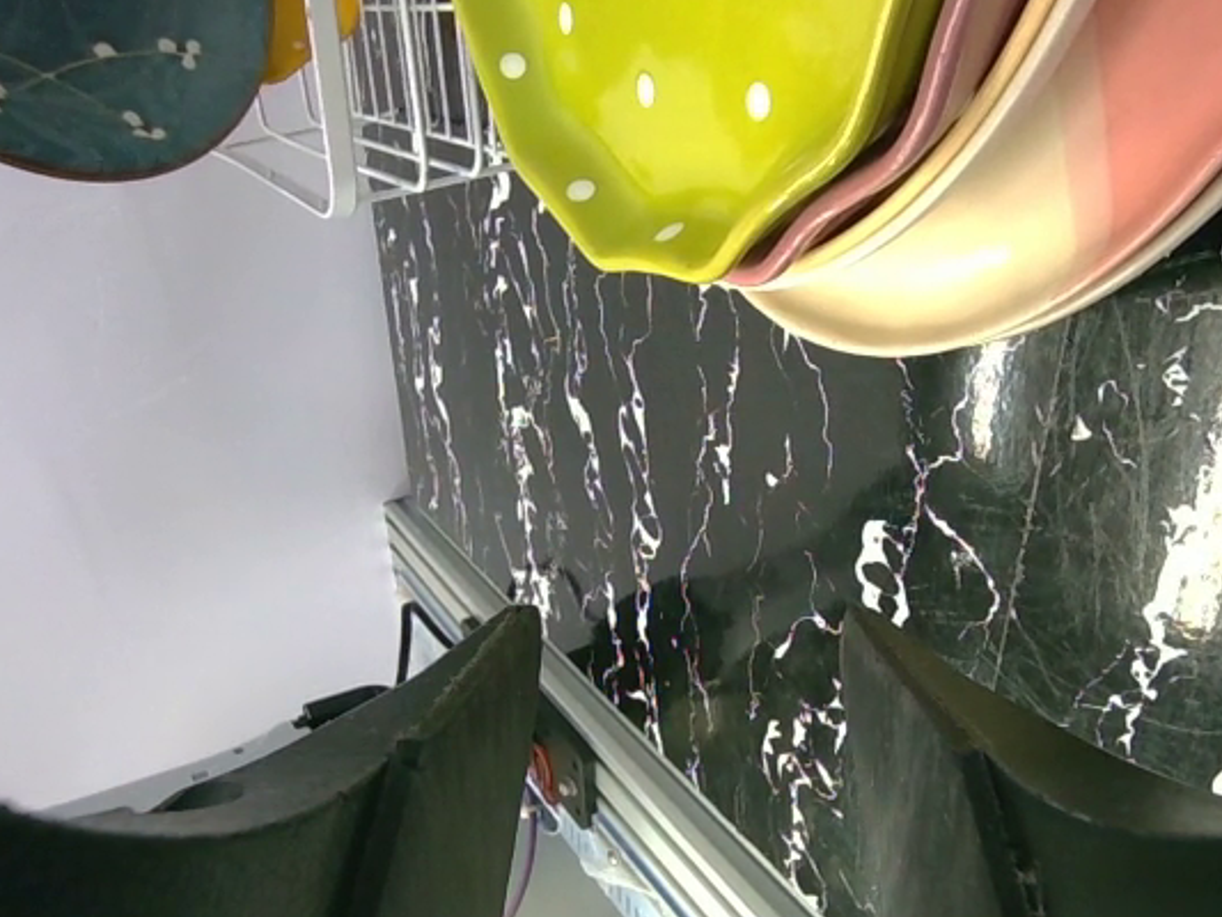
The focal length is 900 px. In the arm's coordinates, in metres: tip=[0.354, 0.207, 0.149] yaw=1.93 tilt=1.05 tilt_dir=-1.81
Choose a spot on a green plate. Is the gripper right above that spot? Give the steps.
Green plate: at (682, 90)
Spot straight below the gripper: (1148, 465)
Error right in the image ≈ -0.069 m
Error up in the image ≈ 0.086 m
Image right, in the arm's axes = (cos(yaw), sin(yaw)) = (cos(1.93), sin(1.93)) = (-0.352, 0.936)
Image up, in the arm's axes = (-sin(yaw), cos(yaw)) = (-0.936, -0.352)
Move = error right × image right + error up × image up = -0.069 × (-0.352, 0.936) + 0.086 × (-0.936, -0.352) = (-0.056, -0.095) m
New position = tip + move = (0.354, 0.207) + (-0.056, -0.095) = (0.298, 0.112) m
Length of the move = √((-0.056)² + (-0.095)²) = 0.110 m
Lined up (within 0.02 m)? 0.110 ≥ 0.02, so no
